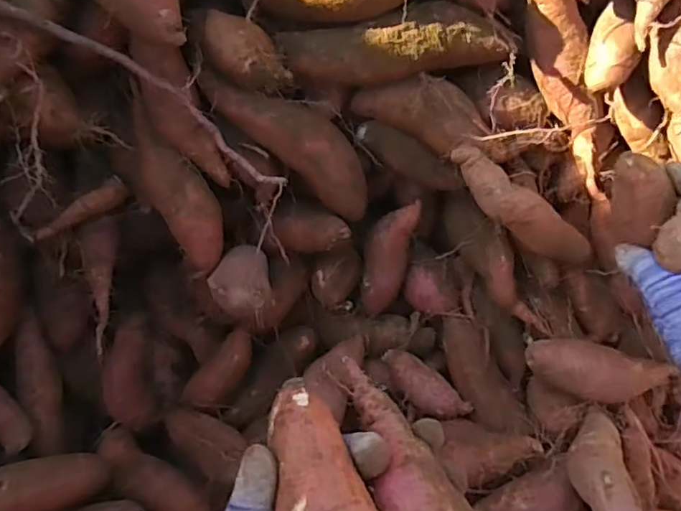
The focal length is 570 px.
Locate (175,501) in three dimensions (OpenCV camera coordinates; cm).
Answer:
(-11.9, 17.9, 43.5)

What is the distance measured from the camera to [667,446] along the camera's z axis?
1.500 feet

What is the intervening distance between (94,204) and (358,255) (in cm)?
22.4

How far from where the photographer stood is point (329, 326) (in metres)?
0.525

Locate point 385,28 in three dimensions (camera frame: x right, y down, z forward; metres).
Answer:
(0.036, -0.174, 0.424)

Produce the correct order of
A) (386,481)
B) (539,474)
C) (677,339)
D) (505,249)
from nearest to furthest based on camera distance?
(386,481)
(677,339)
(539,474)
(505,249)

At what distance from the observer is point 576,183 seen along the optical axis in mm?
494

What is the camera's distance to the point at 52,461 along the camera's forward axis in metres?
0.473

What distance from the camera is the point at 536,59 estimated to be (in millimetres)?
450

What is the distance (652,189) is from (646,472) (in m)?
0.208

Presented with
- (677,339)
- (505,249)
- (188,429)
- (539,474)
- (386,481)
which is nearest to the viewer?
(386,481)

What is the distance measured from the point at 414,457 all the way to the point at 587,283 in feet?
0.927

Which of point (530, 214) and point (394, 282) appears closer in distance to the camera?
point (530, 214)

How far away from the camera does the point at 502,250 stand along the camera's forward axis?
19.19 inches

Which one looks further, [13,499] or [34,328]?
[34,328]

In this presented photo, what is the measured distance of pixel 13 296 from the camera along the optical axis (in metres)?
0.470

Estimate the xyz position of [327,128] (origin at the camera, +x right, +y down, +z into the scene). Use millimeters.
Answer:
(-9, -101, 442)

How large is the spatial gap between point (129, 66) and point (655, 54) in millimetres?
385

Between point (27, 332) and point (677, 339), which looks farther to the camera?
point (27, 332)

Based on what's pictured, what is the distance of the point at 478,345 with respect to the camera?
1.567 feet

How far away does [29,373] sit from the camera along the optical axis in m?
0.476

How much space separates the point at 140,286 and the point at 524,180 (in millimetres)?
353

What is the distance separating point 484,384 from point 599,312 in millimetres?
131
